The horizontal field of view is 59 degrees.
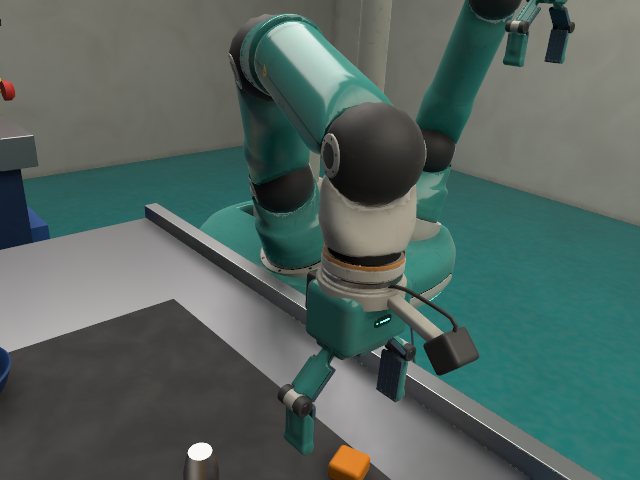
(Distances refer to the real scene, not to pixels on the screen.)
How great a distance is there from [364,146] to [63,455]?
0.393 meters

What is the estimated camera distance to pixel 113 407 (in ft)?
1.873

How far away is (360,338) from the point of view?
41.6 cm

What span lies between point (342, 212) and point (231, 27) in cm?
475.0

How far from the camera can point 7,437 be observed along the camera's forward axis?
527mm

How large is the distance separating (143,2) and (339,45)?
1977mm

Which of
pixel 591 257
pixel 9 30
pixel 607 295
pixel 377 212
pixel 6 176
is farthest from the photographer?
pixel 9 30

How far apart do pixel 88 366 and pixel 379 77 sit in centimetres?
66.6

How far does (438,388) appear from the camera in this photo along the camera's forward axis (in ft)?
1.947

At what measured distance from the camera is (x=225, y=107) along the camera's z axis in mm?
4953

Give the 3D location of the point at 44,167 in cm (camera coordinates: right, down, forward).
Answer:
(-201.0, -52.9, 411.5)

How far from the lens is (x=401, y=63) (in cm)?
495.6

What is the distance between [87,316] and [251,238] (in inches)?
17.36

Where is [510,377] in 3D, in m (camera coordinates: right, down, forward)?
(0.739, 0.533, 2.187)

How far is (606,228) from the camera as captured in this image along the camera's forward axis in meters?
3.710

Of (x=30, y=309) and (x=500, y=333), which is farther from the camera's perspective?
(x=500, y=333)

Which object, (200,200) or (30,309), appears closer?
(30,309)

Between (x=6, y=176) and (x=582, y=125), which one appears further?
(x=582, y=125)

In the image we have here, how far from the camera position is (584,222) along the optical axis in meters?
3.793

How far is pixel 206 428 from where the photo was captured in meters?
0.550

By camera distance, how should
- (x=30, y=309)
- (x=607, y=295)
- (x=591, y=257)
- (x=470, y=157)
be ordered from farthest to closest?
(x=470, y=157), (x=591, y=257), (x=607, y=295), (x=30, y=309)

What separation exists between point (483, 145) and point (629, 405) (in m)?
2.820

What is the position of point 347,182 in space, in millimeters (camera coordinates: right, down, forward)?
(18, -38, 377)
